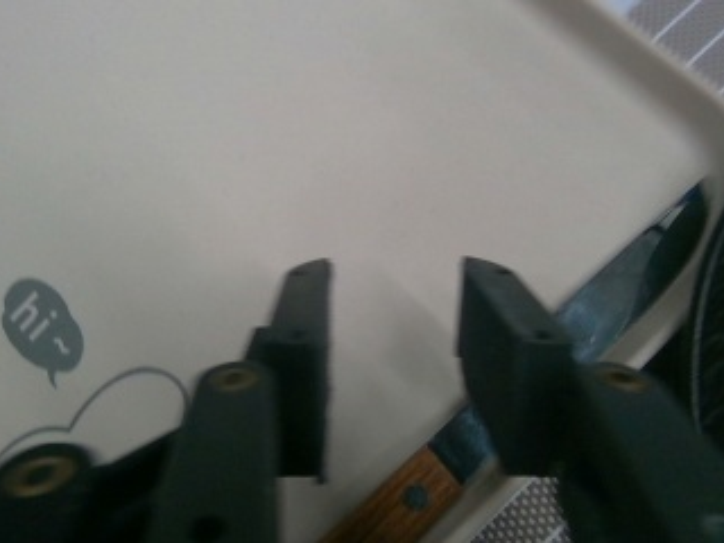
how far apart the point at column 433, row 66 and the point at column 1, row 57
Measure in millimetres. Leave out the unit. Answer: 144
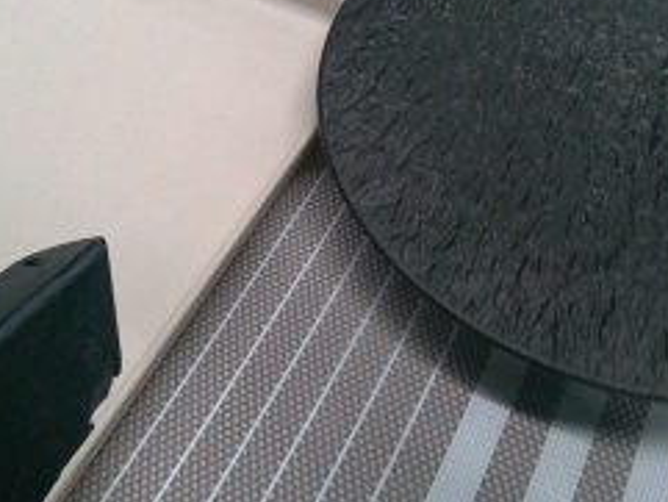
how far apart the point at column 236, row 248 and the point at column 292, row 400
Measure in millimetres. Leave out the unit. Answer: 49
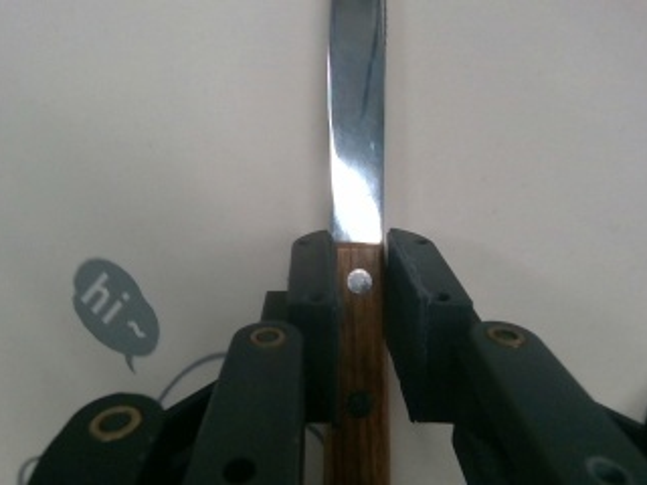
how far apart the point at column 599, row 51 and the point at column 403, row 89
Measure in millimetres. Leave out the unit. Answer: 55
